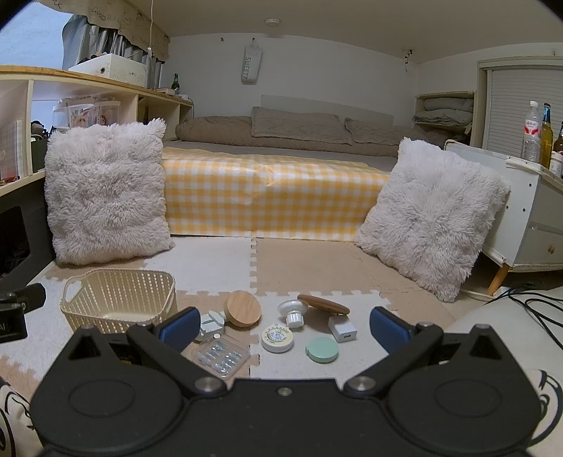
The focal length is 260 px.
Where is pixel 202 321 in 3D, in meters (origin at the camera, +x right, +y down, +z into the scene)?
(-0.145, 0.133, 0.419)

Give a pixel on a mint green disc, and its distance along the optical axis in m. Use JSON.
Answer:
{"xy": [322, 349], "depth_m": 0.392}

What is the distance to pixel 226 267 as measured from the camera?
2.091ft

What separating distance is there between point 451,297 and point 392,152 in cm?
156.0

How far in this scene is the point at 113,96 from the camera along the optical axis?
2.658 feet

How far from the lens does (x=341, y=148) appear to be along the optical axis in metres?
1.765

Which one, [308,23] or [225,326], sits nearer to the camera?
[225,326]

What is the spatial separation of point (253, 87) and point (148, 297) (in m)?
1.954

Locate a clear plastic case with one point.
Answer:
(219, 356)

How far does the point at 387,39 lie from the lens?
4.782 ft

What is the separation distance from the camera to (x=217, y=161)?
2.378 ft

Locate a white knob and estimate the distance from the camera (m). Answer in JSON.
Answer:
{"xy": [294, 311], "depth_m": 0.447}

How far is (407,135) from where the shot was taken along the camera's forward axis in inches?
73.79

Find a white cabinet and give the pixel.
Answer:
(528,218)

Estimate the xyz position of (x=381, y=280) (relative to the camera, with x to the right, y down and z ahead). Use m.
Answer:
(0.239, 0.089, 0.626)

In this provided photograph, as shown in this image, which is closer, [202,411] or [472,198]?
[202,411]

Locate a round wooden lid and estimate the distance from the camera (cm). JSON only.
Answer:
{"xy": [243, 308], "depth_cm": 45.1}

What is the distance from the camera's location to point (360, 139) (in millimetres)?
1792

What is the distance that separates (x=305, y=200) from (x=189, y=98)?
1671mm

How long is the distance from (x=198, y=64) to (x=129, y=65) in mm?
1142

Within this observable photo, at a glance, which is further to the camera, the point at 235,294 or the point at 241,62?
the point at 241,62

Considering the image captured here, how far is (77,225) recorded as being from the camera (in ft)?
1.673

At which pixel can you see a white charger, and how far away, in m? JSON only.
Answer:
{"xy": [341, 329], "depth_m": 0.424}
